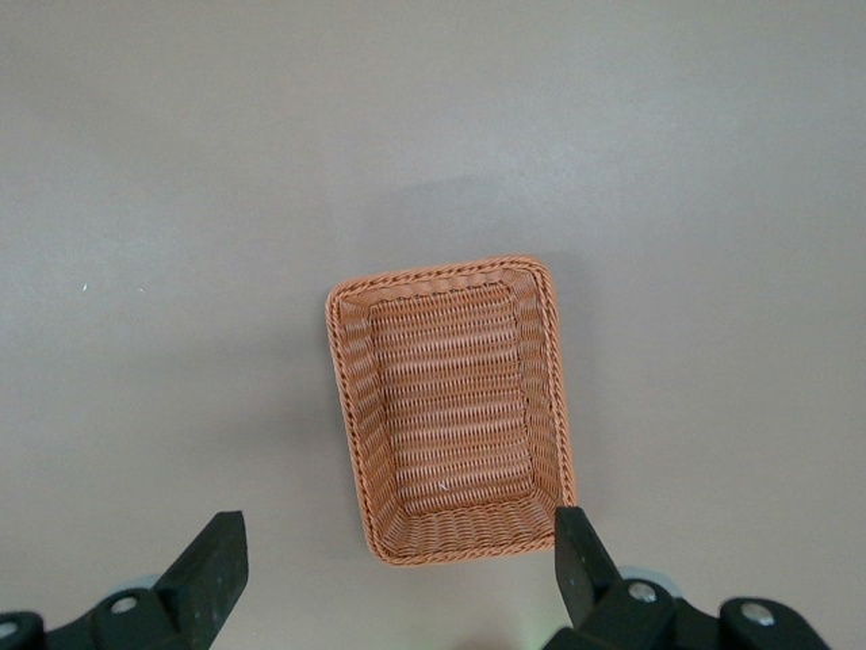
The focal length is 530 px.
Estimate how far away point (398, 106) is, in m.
0.581
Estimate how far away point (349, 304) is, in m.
0.598
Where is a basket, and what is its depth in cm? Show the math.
Pixel: (447, 351)
Opposite edges: (434, 267), (477, 557)
Apparent size = √((477 - 434)² + (557 - 267)²) = 293 px
Physical size ≈ 33.6 cm
Depth = focal length × physical size / apparent size = 530 × 33.6 / 293 = 60.8 cm
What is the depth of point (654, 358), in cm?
62.1
